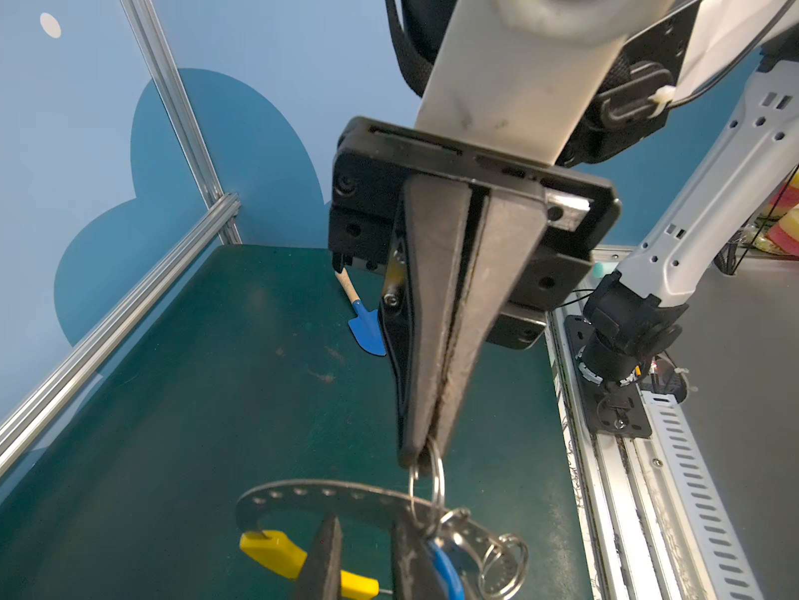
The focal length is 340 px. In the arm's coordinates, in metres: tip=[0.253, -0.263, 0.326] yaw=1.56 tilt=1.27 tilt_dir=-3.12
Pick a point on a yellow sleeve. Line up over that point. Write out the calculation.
Yellow sleeve: at (286, 558)
Spot straight below the gripper: (366, 511)
Offset right in the image ~ -0.027 m
Offset up in the image ~ -0.006 m
Image right, in the arm's axes = (cos(yaw), sin(yaw)) = (cos(1.56), sin(1.56)) = (0.011, 1.000)
Image up, in the arm's axes = (-sin(yaw), cos(yaw)) = (-1.000, 0.011)
Move = offset right * image right + offset up * image up = -0.027 * (0.011, 1.000) + (-0.006) * (-1.000, 0.011) = (0.006, -0.027) m
New position = tip + move = (0.253, -0.263) + (0.006, -0.027) = (0.259, -0.290) m
Length of the move = sqrt(0.006**2 + (-0.027)**2) = 0.028 m
Lined up before moving (within 0.02 m)? 0.028 >= 0.02, so no
